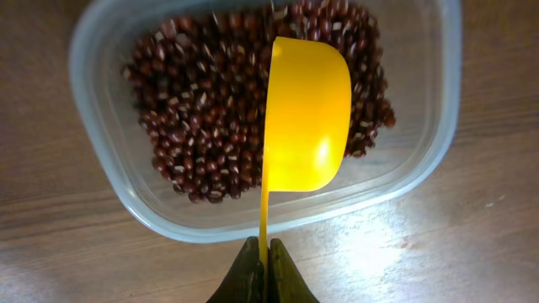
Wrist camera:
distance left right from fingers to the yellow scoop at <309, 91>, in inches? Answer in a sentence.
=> Compared with the fingertips, the yellow scoop at <309, 91> sits off to the side by 0.6 inches to the right.
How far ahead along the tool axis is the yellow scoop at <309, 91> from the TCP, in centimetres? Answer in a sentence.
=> Only counting the approach direction, the yellow scoop at <309, 91> is forward of the fingertip plane by 2.9 centimetres.
